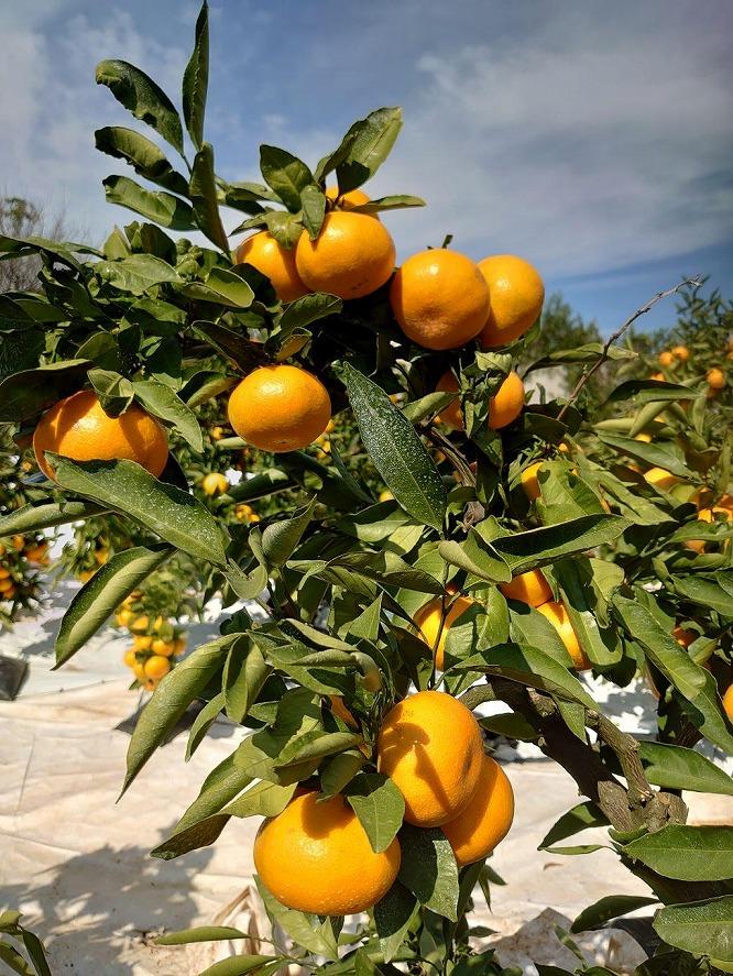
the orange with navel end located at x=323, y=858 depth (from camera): 16.9 in
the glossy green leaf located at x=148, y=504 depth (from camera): 17.3 in
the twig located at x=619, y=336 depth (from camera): 23.8 in
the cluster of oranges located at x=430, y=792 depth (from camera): 17.1 in
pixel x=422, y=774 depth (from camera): 17.1 in
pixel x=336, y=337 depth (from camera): 23.0 in
